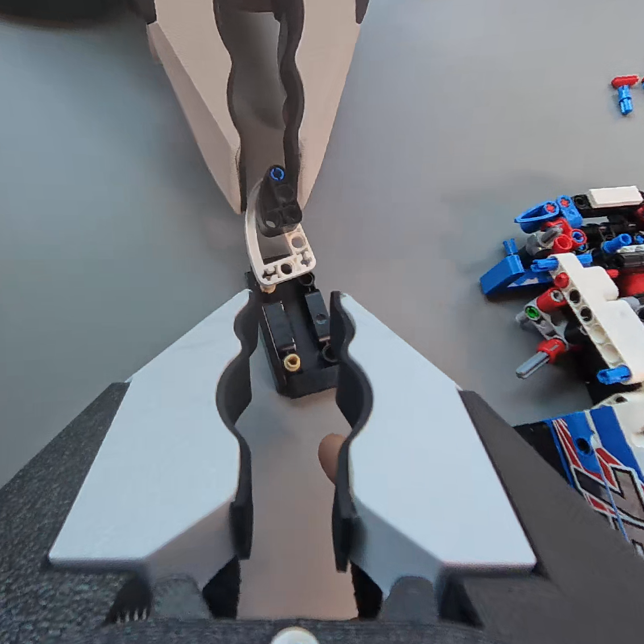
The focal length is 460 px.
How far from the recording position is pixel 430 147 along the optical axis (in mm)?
231

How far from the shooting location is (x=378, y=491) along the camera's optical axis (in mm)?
72

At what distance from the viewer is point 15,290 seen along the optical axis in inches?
6.49

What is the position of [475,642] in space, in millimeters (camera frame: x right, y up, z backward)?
(17, -36, -51)

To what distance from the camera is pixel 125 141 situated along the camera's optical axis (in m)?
0.196

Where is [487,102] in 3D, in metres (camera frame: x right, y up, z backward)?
(0.085, 0.115, -0.249)

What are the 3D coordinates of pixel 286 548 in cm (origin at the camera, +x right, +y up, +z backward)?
(-1.3, -7.8, -15.4)

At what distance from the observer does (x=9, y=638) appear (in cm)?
5.1

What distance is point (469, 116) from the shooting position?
0.243 metres

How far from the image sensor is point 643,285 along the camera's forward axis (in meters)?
0.191

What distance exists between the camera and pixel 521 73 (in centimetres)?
26.3

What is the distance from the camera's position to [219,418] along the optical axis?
85 millimetres
